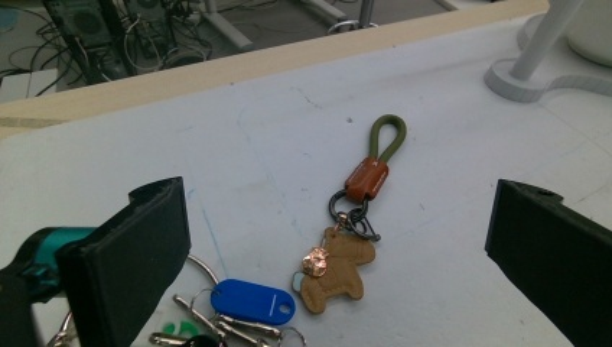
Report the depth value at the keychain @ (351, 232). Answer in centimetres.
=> 20.7cm.
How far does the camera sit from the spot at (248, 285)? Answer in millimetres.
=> 180mm.
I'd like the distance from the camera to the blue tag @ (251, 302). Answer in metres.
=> 0.173m.
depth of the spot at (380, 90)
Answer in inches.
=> 12.4in.
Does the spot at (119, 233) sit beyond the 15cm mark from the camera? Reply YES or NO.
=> NO.
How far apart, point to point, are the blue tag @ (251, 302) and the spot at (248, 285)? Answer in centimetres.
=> 1.1cm.
